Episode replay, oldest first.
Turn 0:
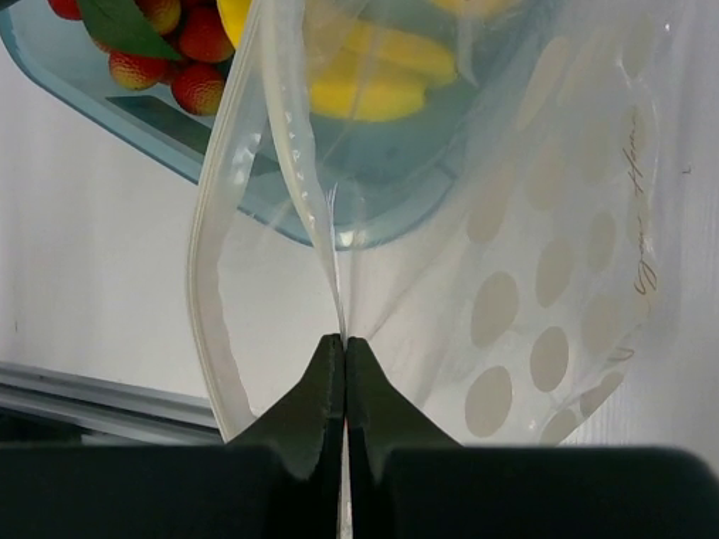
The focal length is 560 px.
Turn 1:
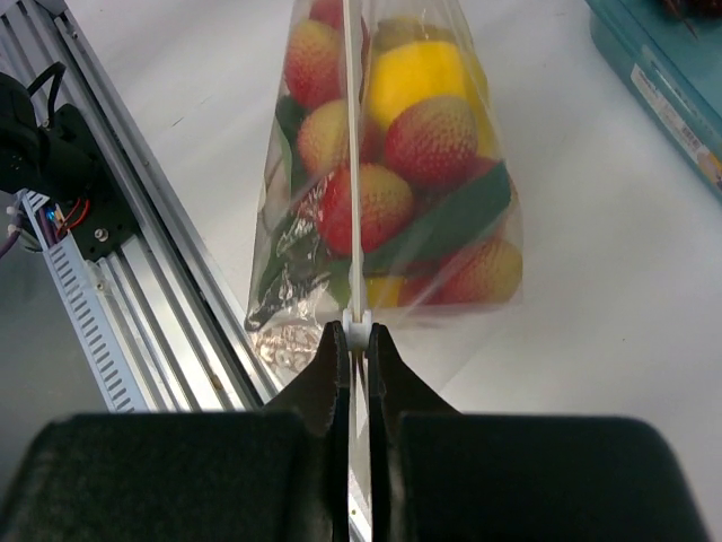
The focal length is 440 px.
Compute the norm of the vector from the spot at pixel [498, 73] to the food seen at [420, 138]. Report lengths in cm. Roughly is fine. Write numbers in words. twenty-six centimetres
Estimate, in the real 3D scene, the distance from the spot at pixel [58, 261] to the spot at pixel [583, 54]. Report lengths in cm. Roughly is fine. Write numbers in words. fifty-seven centimetres
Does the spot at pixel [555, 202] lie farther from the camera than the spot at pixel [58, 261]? no
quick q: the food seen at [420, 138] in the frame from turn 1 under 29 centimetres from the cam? yes
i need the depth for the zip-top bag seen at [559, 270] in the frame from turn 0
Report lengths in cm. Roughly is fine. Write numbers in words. thirty centimetres
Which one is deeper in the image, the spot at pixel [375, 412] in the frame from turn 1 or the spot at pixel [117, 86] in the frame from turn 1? the spot at pixel [117, 86] in the frame from turn 1
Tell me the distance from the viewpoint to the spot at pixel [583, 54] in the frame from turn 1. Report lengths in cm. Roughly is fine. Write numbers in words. thirty-eight centimetres
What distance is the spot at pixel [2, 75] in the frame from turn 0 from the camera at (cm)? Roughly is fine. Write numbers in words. fifty centimetres
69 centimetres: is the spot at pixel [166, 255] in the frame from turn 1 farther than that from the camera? no
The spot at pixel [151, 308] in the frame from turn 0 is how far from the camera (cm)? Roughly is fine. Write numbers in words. forty-eight centimetres
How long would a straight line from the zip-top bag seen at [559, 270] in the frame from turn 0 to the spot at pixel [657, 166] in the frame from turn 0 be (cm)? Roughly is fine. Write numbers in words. eight centimetres
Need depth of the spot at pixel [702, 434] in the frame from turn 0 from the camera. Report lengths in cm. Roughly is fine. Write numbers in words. thirty-three centimetres
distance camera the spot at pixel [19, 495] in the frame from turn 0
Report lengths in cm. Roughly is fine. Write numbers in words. three centimetres
